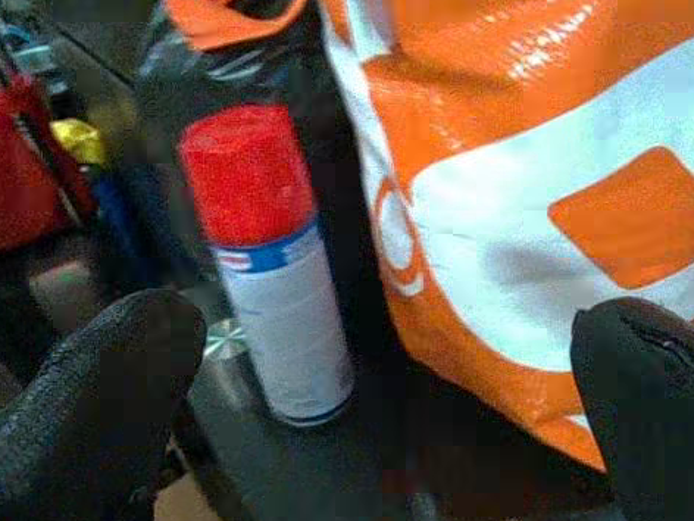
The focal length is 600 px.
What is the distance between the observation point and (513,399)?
10.85 inches

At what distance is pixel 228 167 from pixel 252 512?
202 mm

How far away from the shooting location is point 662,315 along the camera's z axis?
0.087 meters

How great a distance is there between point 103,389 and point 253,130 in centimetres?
21.7

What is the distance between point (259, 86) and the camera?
323mm

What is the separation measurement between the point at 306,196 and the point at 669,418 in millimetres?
236

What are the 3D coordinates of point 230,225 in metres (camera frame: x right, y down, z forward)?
(-0.055, -0.016, 0.282)

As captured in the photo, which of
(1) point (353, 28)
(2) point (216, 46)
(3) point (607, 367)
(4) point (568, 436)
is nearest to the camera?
(3) point (607, 367)

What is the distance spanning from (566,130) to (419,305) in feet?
0.368

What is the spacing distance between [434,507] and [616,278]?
16.6cm

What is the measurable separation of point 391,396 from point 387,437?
30 millimetres

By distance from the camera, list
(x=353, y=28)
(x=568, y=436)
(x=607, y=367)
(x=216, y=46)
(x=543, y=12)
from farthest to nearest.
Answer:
(x=216, y=46), (x=568, y=436), (x=353, y=28), (x=543, y=12), (x=607, y=367)

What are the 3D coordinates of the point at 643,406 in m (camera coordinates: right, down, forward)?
(0.039, 0.019, 0.079)

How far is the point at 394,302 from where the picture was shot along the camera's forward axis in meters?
0.314

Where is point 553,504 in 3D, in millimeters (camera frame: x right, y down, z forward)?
(110, 130, 315)

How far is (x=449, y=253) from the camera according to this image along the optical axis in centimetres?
25.6

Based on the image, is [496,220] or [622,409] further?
[496,220]

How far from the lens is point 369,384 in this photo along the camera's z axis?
1.294 feet

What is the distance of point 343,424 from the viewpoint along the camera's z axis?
0.375m

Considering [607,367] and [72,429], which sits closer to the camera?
[72,429]

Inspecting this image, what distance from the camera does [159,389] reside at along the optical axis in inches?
3.31

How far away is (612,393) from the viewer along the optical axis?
8.7 cm

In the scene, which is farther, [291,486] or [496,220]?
[291,486]
